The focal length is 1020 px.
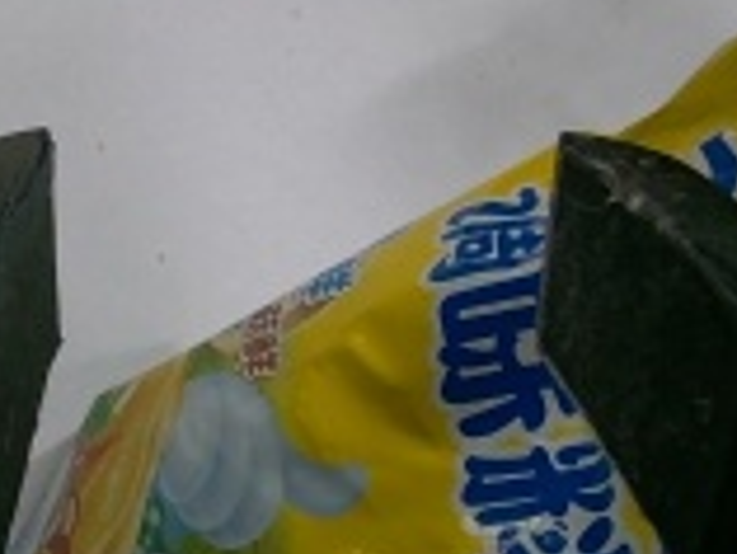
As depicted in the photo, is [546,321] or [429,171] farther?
[429,171]

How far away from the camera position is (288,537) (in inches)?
5.83

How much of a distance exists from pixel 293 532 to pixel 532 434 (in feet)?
0.119

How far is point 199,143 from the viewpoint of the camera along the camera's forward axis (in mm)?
280

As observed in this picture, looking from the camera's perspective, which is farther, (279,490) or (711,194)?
(279,490)

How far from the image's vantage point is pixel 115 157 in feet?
0.848

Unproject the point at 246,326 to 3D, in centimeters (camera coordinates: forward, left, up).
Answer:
(17.7, 2.2, -0.8)

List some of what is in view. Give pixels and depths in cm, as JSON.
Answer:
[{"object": "pouch", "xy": [523, 528], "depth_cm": 13.8}]

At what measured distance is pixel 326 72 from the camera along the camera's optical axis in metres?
0.325

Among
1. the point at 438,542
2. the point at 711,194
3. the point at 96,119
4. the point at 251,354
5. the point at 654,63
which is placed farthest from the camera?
the point at 654,63

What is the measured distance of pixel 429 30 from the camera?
0.369 meters

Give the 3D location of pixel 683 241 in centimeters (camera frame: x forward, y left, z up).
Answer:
(8.5, -2.4, 0.3)

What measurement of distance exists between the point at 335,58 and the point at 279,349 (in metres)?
0.186

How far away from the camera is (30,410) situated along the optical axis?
0.304ft

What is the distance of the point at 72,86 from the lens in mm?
257

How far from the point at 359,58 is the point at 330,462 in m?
0.212

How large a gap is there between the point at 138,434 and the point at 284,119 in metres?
0.148

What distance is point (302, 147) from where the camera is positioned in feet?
1.006
